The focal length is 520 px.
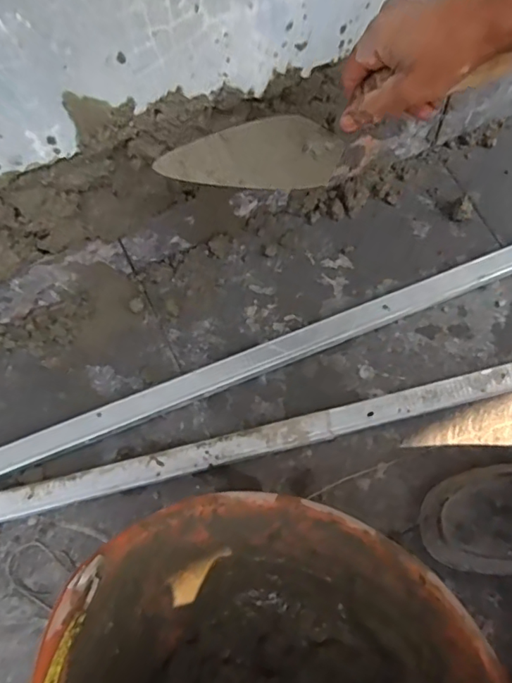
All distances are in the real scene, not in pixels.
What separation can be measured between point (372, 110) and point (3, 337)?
1.456ft

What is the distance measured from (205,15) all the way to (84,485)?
414 millimetres

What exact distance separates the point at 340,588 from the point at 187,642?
0.136 m

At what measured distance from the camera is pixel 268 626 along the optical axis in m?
0.407

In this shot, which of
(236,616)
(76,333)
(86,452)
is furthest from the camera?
(76,333)

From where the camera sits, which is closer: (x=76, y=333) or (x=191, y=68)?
(x=191, y=68)

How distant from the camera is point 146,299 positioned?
2.038 feet

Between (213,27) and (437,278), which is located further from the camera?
(437,278)

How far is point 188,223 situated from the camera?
2.012 ft

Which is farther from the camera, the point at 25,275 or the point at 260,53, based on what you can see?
the point at 25,275

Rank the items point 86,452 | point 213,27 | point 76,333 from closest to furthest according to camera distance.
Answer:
point 213,27
point 86,452
point 76,333

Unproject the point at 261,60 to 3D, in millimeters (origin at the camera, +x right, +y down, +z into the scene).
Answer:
(8, -228, 490)

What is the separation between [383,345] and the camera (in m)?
0.584

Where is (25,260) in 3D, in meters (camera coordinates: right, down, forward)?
(-0.226, -0.071, 0.552)

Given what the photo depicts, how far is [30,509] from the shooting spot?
511mm

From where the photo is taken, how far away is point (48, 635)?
25.9 centimetres

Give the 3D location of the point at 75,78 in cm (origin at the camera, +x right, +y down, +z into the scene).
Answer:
(-13.1, -18.6, 43.5)

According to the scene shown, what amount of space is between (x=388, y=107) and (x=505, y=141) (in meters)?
0.358

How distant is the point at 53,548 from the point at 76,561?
27 millimetres

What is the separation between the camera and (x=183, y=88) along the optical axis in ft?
1.570

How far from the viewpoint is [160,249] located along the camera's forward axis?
0.625 metres

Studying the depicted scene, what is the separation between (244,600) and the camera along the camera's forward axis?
0.409m

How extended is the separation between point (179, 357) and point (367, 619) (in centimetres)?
33.5
